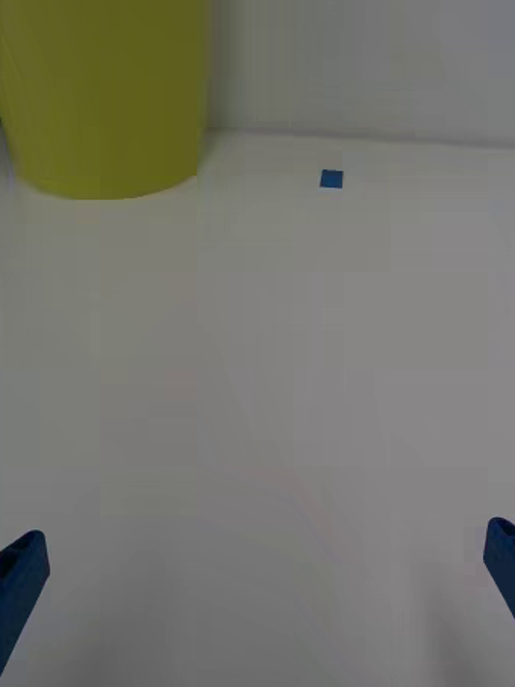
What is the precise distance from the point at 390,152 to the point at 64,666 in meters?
0.51

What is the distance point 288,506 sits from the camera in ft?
0.80

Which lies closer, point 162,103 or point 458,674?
point 458,674

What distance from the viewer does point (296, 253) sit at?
1.353ft

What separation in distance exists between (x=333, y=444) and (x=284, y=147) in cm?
38.3

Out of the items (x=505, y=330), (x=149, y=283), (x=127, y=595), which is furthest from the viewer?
(x=149, y=283)

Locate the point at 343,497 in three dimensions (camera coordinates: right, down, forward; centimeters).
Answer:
(3.6, 6.5, 24.8)

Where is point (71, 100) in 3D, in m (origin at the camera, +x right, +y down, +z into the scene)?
(-0.130, -0.170, 0.424)

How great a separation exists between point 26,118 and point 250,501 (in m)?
0.34

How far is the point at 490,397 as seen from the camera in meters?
0.30

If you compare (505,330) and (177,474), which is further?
(505,330)

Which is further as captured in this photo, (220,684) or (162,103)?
(162,103)

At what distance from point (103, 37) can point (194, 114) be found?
0.10 meters

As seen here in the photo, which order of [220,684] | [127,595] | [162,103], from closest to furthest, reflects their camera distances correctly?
[220,684] < [127,595] < [162,103]

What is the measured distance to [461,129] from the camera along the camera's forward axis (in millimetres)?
589

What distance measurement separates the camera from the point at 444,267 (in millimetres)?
404

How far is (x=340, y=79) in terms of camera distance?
0.57 m

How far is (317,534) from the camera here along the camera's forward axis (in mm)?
233

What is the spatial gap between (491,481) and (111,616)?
6.54 inches

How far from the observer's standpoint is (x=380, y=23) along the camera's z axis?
0.54 meters

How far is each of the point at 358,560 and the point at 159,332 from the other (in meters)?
0.17

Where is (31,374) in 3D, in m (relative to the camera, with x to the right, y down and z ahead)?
(-0.116, 0.016, 0.306)

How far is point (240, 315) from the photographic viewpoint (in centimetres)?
35.2
